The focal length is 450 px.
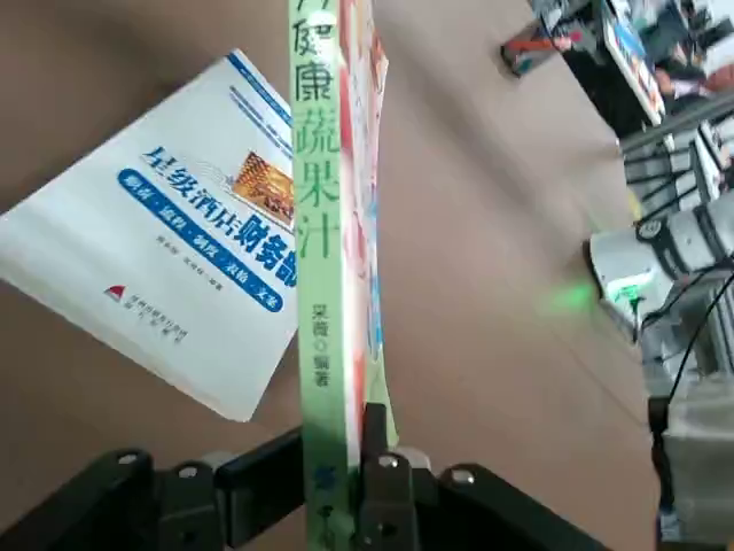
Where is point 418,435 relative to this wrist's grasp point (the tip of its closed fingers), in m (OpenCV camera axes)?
(0.056, 0.100, 0.279)

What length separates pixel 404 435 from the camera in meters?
0.424

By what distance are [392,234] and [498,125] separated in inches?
16.68

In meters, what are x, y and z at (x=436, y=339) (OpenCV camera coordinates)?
(0.075, 0.064, 0.498)

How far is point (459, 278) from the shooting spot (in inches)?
22.22

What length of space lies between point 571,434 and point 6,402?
0.649 m

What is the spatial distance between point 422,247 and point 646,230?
53.5 centimetres

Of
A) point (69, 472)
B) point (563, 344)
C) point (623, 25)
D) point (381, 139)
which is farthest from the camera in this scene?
point (623, 25)

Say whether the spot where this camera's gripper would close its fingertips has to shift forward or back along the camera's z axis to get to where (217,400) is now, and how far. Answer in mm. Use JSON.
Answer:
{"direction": "forward", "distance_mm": 116}

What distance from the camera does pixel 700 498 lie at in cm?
81.2

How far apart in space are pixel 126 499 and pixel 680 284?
0.978 meters

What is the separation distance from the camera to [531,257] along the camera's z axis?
72.2 cm

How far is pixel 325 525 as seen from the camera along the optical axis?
0.342 feet

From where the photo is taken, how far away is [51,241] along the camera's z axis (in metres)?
0.241

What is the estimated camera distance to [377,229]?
1.605ft

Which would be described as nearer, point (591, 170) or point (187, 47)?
point (187, 47)

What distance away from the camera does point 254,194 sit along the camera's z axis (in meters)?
0.336

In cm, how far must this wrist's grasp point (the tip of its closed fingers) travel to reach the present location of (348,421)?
5.1

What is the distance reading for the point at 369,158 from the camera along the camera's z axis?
0.186m

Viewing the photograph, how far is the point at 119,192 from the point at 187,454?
0.570 feet

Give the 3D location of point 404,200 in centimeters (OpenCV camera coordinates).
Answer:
(4.2, -9.8, 53.7)

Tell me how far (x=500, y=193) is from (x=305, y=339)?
67.2 cm

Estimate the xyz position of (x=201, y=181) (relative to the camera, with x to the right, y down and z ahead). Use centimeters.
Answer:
(-11.8, -7.0, 31.2)

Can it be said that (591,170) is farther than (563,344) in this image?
Yes

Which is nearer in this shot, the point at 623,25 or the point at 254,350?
the point at 254,350

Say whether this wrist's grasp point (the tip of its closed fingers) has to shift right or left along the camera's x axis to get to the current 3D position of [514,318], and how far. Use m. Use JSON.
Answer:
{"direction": "right", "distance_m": 0.213}

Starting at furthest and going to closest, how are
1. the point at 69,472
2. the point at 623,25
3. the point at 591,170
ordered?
1. the point at 623,25
2. the point at 591,170
3. the point at 69,472
